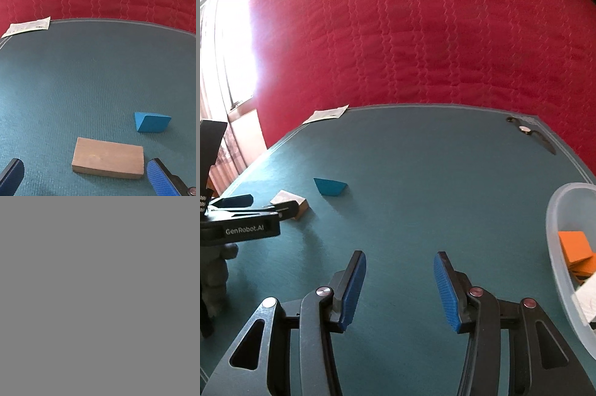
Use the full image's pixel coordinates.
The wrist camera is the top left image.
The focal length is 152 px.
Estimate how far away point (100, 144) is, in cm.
12.3
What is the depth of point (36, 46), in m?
0.280
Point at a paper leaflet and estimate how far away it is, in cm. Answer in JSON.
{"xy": [27, 27], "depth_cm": 36.5}
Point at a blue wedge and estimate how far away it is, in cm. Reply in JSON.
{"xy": [152, 122], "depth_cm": 13.5}
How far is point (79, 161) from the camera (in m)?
0.115
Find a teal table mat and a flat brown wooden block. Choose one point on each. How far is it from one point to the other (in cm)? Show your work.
Teal table mat: pixel (61, 90), depth: about 18.8 cm
Flat brown wooden block: pixel (108, 161), depth: about 11.4 cm
Difference in the image plane: about 8.3 cm
Depth difference = 18.8 - 11.4 = 7.4 cm
Straight-line distance = sqrt(difference in the image plane^2 + depth difference^2) = sqrt(8.3^2 + 7.4^2) = 11.1 cm
